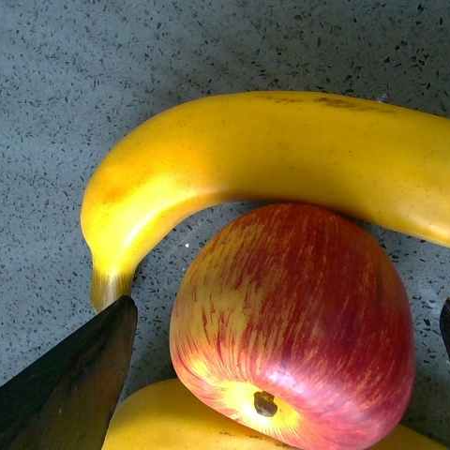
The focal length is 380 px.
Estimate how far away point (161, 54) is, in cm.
17.1
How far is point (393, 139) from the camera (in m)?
0.109
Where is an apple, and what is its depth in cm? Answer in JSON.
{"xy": [292, 332], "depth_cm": 8.6}
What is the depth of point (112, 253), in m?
0.155
